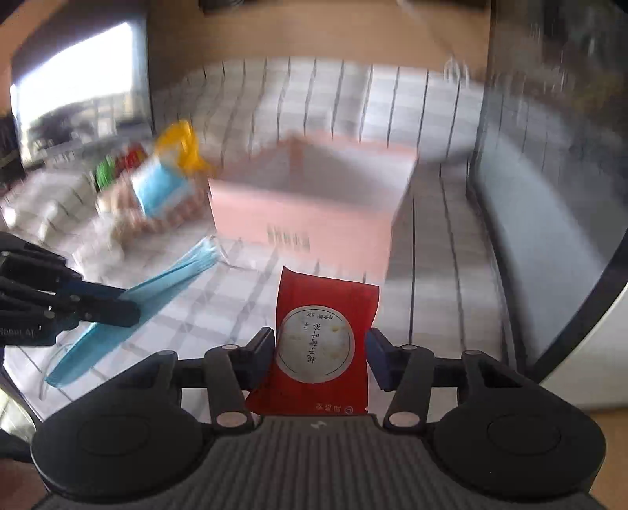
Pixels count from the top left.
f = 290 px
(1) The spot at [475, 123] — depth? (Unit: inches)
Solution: The camera is 13.4 inches from the spot at [475, 123].
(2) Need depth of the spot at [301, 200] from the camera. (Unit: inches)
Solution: Looks like 9.9 inches.
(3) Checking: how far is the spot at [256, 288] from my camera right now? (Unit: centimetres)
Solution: 26.2 centimetres or so.
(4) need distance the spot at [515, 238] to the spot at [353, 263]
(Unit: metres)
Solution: The distance is about 0.157 metres.
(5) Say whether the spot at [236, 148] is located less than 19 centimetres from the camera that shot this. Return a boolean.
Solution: False
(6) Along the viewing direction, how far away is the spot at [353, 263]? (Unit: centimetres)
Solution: Close to 27.0 centimetres.
